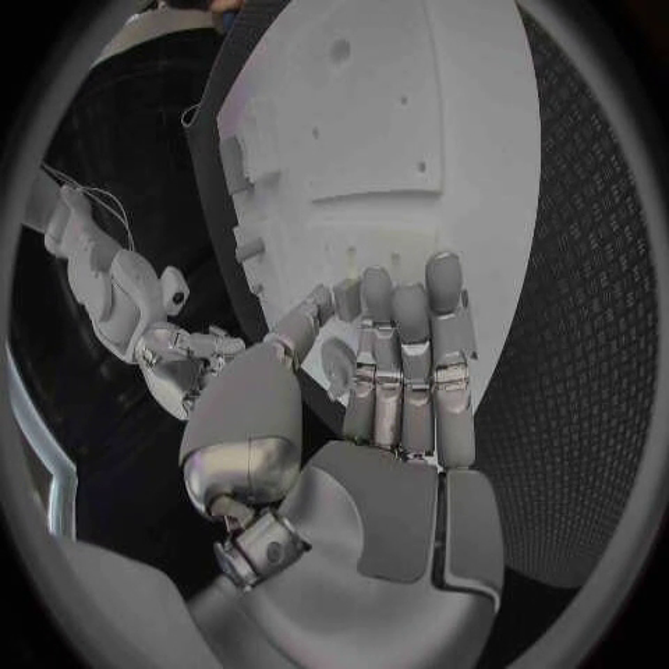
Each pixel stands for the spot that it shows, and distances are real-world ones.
The segment joining the spot at 501,453 and the spot at 339,156 has a length of 227 mm.
The segment joining the spot at 351,303 and the spot at 200,233 has a length of 1096 mm.
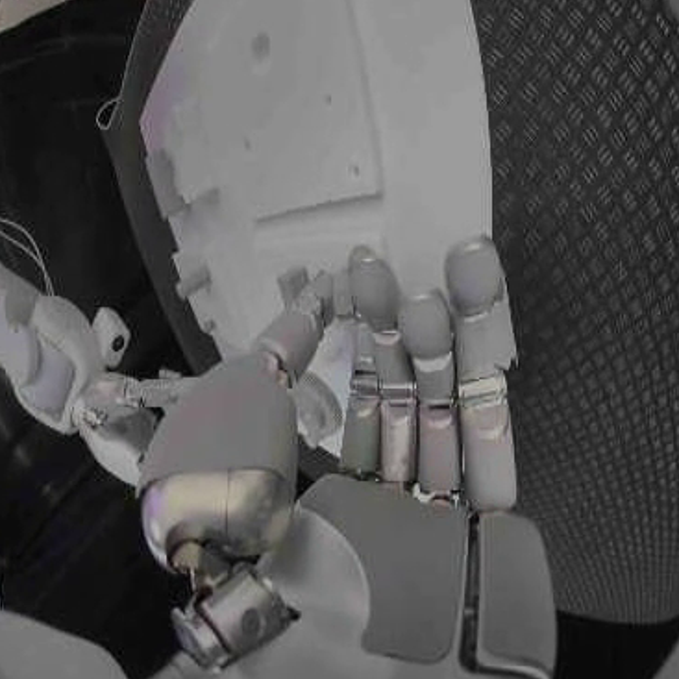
The segment joining the spot at 239,119 and the spot at 230,86 has a length of 22 mm.
The segment joining the spot at 311,432 and the spot at 278,184 has a length of 187 mm.
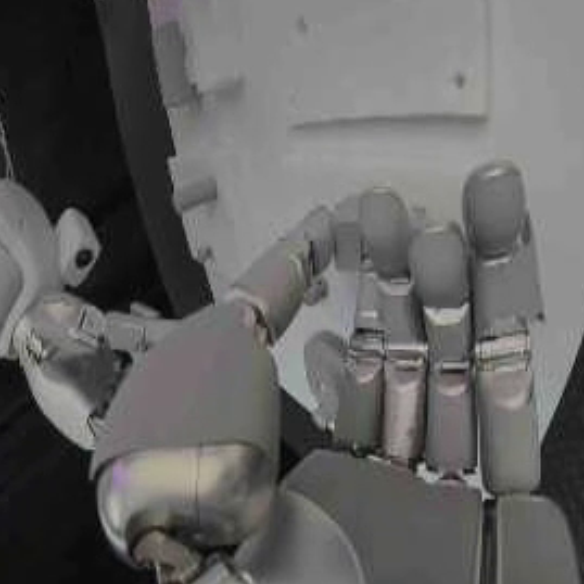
The segment joining the spot at 535,159 and the spot at 478,27 has a length of 42 mm.
The segment joining the spot at 70,170 and the spot at 298,200 has a length of 1058 mm.
